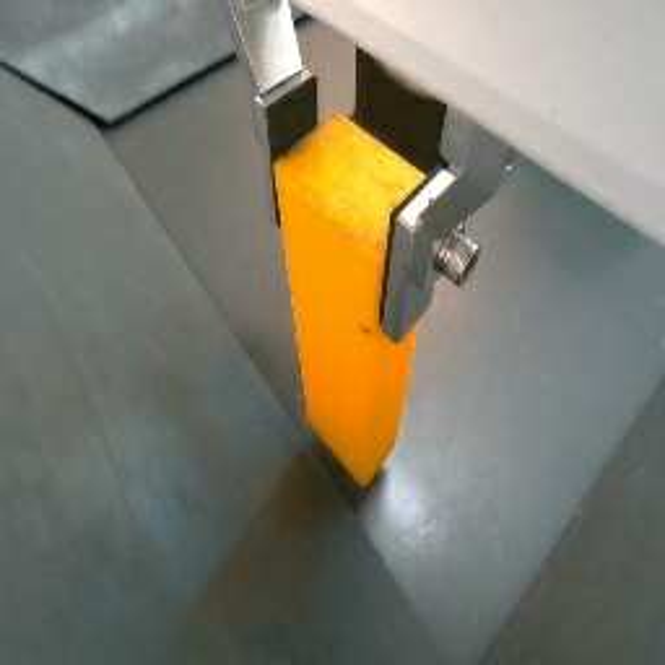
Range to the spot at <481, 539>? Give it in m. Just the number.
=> 0.247
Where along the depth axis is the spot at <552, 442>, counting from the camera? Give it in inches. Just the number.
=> 10.7
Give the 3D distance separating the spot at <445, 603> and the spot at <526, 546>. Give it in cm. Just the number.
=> 5.7
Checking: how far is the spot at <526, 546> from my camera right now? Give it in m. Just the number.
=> 0.244
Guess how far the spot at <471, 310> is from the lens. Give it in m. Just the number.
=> 0.321
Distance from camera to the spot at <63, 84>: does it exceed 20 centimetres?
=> Yes.
